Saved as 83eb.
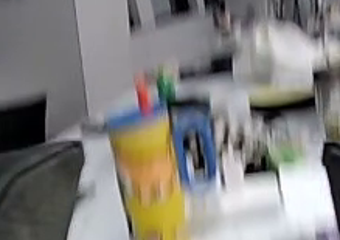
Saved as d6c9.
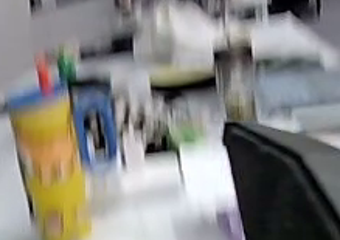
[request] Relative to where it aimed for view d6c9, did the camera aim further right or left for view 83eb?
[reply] Left.
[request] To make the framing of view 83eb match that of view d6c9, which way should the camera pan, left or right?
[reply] Right.
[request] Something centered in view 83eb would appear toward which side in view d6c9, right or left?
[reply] Left.
